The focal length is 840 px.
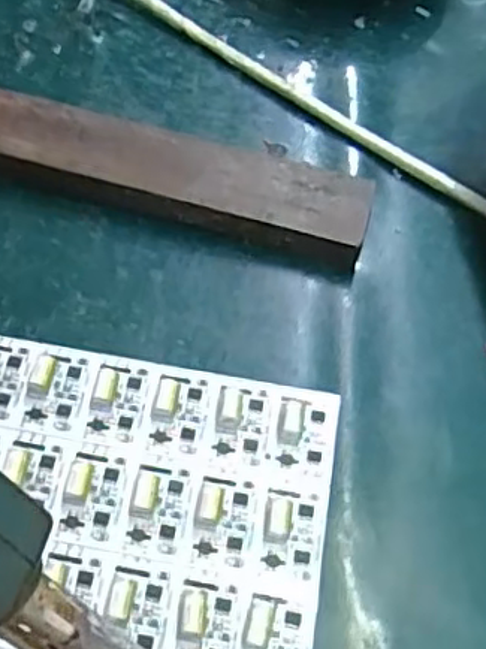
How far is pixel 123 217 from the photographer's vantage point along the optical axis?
36.0cm

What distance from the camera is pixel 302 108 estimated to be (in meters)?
0.393

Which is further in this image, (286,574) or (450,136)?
(450,136)

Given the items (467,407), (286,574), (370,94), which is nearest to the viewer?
(286,574)

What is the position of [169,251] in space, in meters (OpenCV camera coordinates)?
(-0.031, -0.031, 0.351)

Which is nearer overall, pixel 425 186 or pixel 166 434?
pixel 166 434

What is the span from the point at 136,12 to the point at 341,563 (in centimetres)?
29.8

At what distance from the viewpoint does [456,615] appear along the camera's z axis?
11.05 inches

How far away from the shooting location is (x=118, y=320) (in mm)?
329

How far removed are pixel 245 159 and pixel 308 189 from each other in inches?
1.19

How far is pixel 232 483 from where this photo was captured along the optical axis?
0.970ft

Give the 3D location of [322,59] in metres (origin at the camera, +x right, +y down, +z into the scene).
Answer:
(0.040, -0.134, 0.418)

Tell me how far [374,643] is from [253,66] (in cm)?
26.9

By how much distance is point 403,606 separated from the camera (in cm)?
28.1

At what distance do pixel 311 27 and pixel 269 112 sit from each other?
0.218 feet

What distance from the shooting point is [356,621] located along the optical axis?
0.278 meters

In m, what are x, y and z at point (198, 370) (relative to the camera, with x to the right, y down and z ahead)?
(-0.017, 0.017, 0.318)

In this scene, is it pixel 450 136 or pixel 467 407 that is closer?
pixel 467 407

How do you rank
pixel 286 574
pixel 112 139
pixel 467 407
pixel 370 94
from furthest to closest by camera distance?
pixel 370 94 → pixel 112 139 → pixel 467 407 → pixel 286 574

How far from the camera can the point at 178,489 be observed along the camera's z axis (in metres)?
0.293

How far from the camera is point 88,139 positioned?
0.360 m

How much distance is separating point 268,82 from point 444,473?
207 millimetres

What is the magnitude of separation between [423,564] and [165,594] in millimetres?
88
